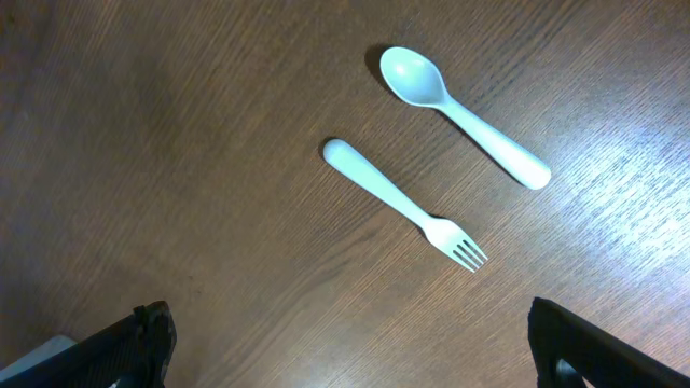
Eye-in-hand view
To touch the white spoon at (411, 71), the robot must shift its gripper five centimetres right, five centimetres up and twenty centimetres forward.
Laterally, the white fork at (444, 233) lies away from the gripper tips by eight centimetres right.
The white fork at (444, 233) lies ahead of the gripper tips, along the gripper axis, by eighteen centimetres.
